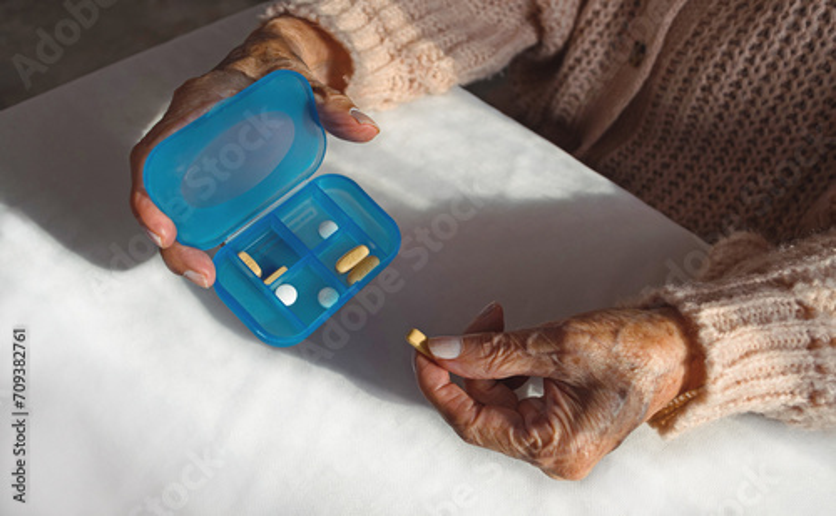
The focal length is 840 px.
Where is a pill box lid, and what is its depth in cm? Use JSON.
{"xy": [236, 159], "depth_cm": 37.1}
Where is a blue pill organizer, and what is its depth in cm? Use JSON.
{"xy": [265, 211], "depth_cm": 39.6}
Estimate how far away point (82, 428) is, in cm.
36.2
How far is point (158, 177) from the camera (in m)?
0.34
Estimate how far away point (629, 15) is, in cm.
44.2
